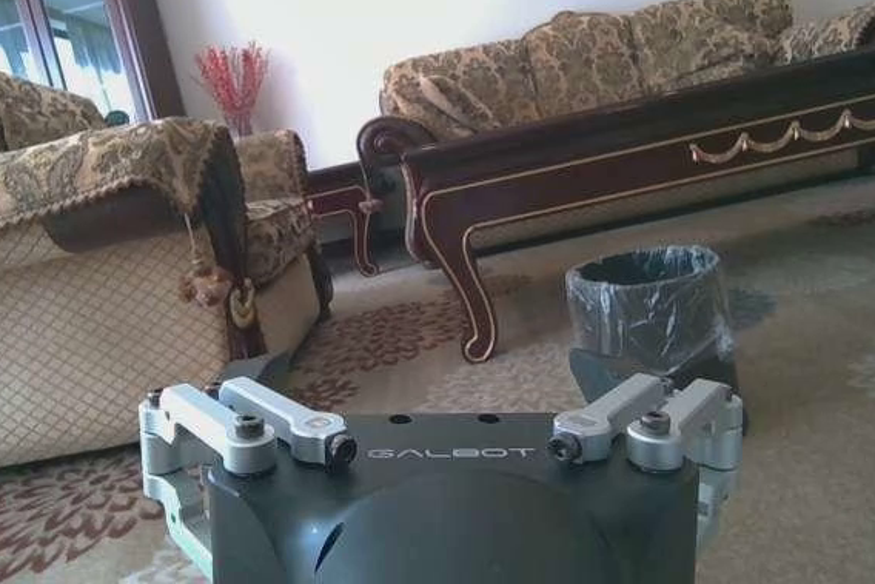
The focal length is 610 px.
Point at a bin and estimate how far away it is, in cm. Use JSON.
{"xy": [647, 304], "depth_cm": 83.4}
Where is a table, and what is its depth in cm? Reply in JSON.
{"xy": [629, 161], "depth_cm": 132.7}
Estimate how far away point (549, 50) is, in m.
3.045
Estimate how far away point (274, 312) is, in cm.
151.9
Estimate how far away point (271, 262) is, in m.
1.454
